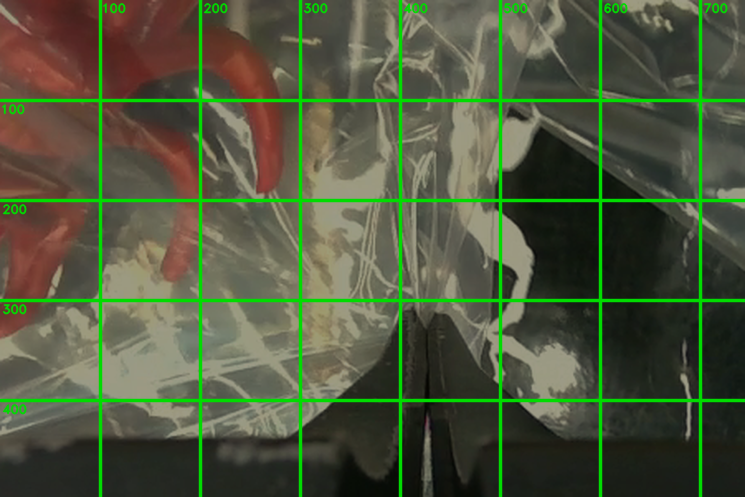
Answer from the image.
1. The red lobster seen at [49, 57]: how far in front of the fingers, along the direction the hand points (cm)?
about 7.1 cm
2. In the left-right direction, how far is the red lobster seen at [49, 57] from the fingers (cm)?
10.3 cm to the left
